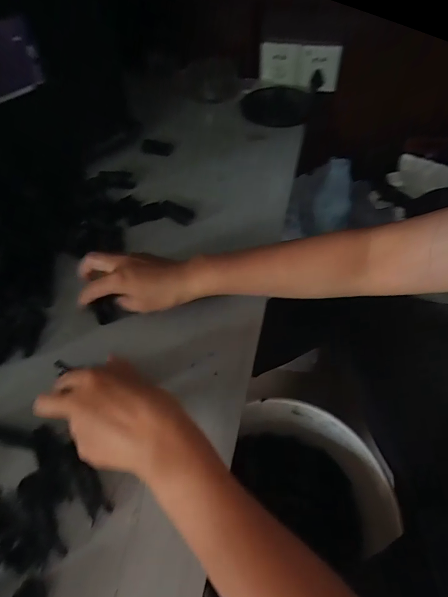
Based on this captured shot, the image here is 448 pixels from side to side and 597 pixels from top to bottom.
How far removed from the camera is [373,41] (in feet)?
2.370

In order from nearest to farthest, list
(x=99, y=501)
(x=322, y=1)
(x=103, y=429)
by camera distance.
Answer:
(x=103, y=429)
(x=99, y=501)
(x=322, y=1)

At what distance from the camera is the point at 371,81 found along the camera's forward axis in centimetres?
82.0

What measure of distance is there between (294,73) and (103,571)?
854 mm

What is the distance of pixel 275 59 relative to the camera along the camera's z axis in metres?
0.721

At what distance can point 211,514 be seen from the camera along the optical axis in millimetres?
240

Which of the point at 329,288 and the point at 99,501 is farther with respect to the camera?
the point at 329,288

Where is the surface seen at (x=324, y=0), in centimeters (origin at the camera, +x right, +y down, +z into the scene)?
(16.0, -47.3, 57.0)

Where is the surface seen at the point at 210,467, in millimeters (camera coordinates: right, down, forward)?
(-9, 121, 256)

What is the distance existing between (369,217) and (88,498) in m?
0.683

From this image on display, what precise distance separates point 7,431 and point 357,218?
2.267 ft

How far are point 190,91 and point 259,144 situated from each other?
0.761ft

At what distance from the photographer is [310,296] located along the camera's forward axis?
0.399 metres

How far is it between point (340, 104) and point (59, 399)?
2.812ft

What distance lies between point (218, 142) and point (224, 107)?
0.337 ft

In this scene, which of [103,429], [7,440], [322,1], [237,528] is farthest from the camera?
[322,1]

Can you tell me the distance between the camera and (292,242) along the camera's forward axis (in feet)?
1.261

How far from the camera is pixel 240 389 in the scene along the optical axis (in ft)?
1.224

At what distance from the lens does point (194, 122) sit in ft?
2.327

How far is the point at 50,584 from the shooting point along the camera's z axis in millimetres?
271

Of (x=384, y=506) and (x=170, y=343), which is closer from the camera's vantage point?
(x=170, y=343)

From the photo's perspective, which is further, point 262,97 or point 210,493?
point 262,97

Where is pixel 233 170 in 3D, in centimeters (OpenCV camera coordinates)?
(2.0, -26.4, 74.1)
